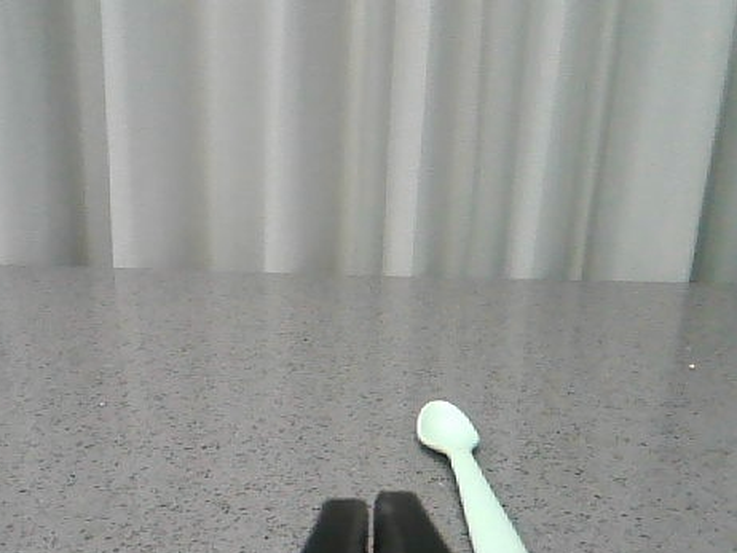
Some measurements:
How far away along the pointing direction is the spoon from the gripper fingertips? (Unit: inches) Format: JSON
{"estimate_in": 10.9}

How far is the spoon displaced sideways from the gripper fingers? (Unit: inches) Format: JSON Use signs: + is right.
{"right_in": 1.9}

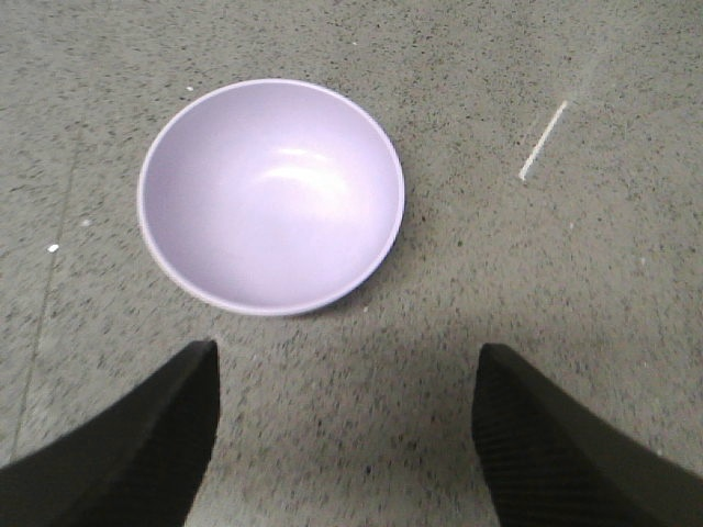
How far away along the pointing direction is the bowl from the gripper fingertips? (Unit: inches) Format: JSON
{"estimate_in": 8.4}

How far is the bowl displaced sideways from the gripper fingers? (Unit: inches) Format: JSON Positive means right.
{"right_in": -1.8}

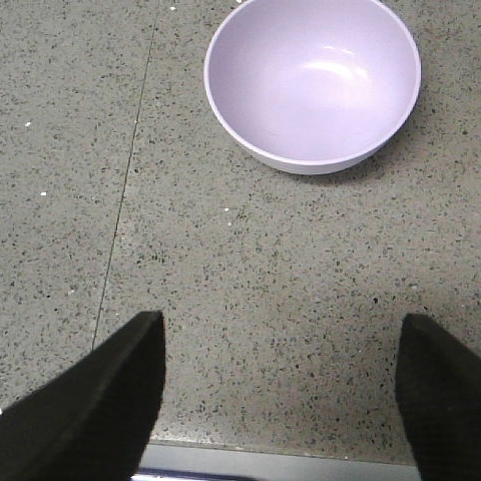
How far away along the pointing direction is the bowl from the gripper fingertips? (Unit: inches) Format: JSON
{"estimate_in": 10.7}

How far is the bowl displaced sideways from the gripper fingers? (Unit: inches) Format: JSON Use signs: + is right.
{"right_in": 0.9}

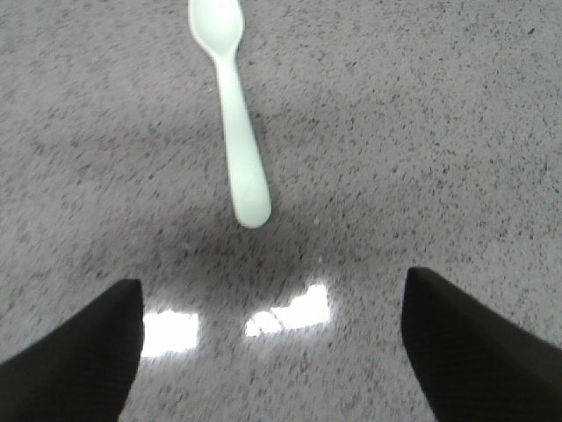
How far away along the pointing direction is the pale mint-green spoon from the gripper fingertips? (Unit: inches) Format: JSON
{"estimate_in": 7.4}

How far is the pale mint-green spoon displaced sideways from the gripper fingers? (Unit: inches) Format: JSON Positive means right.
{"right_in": -1.2}

